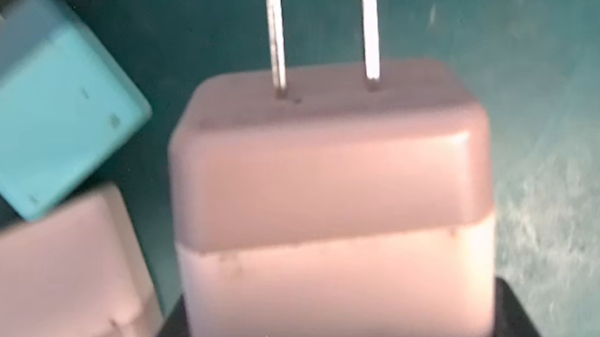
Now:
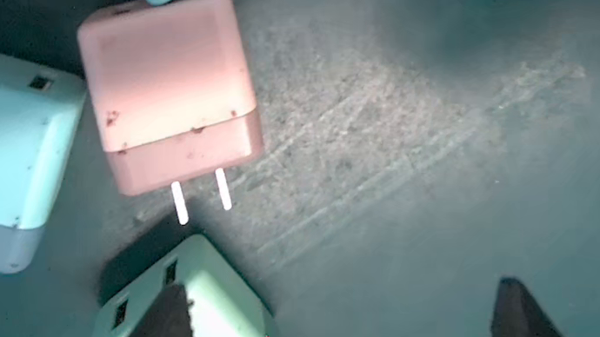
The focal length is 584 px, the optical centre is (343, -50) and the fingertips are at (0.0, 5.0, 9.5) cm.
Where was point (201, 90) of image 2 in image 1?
[79, 303]
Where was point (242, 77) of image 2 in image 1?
[122, 281]
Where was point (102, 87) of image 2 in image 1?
out of view
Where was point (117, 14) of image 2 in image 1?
out of view
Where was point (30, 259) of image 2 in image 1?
out of view
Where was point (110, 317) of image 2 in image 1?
out of view
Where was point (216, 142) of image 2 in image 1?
out of view
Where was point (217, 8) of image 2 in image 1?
[92, 213]
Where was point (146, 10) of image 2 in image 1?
[21, 229]
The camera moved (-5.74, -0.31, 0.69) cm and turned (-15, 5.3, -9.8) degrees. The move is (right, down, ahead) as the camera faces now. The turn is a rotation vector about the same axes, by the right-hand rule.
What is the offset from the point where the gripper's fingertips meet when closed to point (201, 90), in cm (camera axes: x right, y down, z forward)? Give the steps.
In image 1: (79, 303)
Lens distortion: small
Corrected for the turn = (79, 303) rotated by (15, -5.3, 9.8) degrees = (1, 82)
Shift in x = 1 - 201 = -200 px
Pixels from centre = 1 - 343 = -342 px
Depth = (focal length * move right - pixels from centre * move ahead) / shift = (584 * (-5.74) - (-342) * 0.69) / (-200) = (-3352.16 - (-235.98)) / (-200) = -3116.18 / (-200) = 15.6 cm
Right of the camera ≈ -3.8 cm
Down from the camera ≈ 3.5 cm
Offset = (right, down, depth) - fingertips = (-3.8, 3.5, 15.6) - (0.0, 5.0, 9.5) = (-3.8, -1.5, 6.1) cm
Is that point where the fingertips would close? no
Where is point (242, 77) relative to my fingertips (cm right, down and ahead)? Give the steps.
In image 1: (122, 281)
Lens distortion: small
Corrected for the turn = (122, 281) rotated by (15, -5.3, 9.8) degrees = (44, 69)
Shift in x = 44 - 242 = -198 px
Pixels from centre = 44 - 343 = -299 px
Depth = (focal length * move right - pixels from centre * move ahead) / shift = (584 * (-5.74) - (-299) * 0.69) / (-198) = (-3352.16 - (-206.31)) / (-198) = -3145.85 / (-198) = 15.9 cm
Right of the camera ≈ -2.7 cm
Down from the camera ≈ 3.2 cm
Offset = (right, down, depth) - fingertips = (-2.7, 3.2, 15.9) - (0.0, 5.0, 9.5) = (-2.7, -1.8, 6.4) cm
Is that point where the fingertips would close? no
